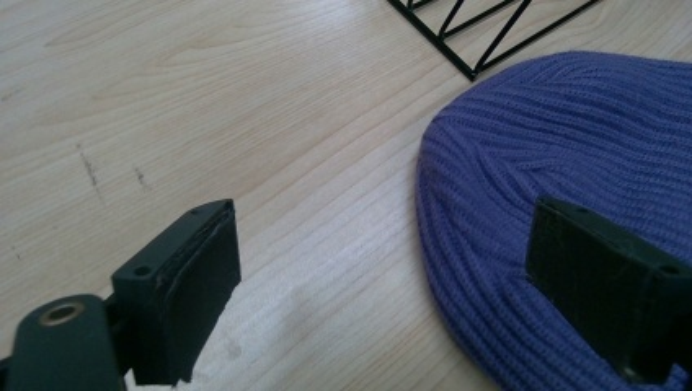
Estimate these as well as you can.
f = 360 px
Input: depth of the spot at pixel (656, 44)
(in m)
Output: 0.222 meters from the camera.
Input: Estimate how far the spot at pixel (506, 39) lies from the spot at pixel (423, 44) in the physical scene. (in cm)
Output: The distance is about 5.3 centimeters.
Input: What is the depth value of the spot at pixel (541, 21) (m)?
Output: Maybe 0.228 meters.
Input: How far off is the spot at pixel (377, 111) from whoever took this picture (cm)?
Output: Looks like 20.0 centimeters.
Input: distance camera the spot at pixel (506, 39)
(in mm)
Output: I'd say 222 millimeters.
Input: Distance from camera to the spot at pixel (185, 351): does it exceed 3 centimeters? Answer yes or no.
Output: Yes
